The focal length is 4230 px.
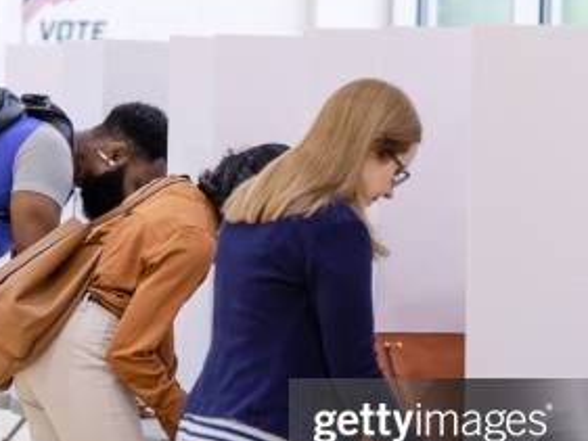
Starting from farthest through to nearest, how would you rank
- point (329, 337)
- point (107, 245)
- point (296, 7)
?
point (296, 7), point (107, 245), point (329, 337)

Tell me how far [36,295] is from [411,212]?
78cm

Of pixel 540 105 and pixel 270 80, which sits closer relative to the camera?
pixel 540 105

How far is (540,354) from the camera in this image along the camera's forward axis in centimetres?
659

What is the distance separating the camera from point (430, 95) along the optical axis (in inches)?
298

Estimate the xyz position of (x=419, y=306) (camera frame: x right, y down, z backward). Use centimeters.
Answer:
(22, 15, -750)

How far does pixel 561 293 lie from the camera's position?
21.7 ft

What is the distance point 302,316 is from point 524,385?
664 millimetres

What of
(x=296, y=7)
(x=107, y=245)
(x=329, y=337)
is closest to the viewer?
(x=329, y=337)

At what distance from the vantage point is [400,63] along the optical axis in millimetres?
7519

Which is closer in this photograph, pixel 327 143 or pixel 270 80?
pixel 327 143

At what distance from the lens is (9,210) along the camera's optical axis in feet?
26.1

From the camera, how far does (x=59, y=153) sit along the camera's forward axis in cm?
781

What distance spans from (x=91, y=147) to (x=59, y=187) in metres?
0.21

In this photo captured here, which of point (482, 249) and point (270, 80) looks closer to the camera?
point (482, 249)

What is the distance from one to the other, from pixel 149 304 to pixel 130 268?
155 mm

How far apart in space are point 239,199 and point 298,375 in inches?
11.4

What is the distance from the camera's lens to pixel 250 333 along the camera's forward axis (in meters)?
6.10

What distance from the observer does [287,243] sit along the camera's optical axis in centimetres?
596

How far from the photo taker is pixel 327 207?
19.5 ft

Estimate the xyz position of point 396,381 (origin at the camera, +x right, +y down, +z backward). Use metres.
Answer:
(0.16, 0.26, -6.74)

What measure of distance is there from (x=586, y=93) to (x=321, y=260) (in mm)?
830

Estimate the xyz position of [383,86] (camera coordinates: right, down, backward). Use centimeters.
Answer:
(13, -19, -609)
